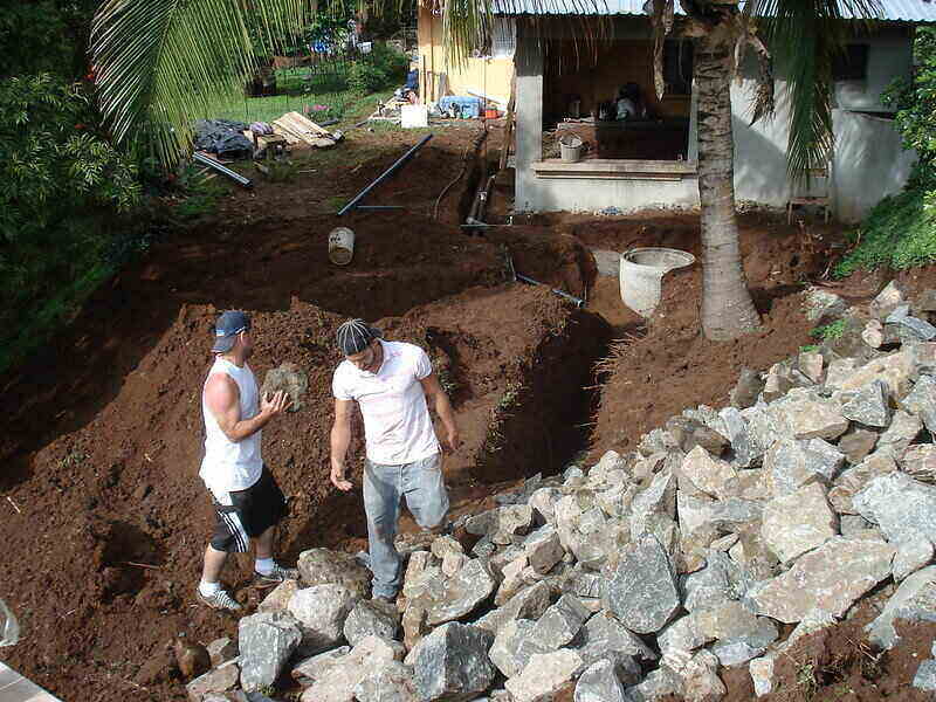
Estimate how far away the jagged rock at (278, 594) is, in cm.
580.1
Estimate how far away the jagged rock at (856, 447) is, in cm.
565.0
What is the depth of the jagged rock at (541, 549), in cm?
559.8
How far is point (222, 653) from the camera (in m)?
5.492
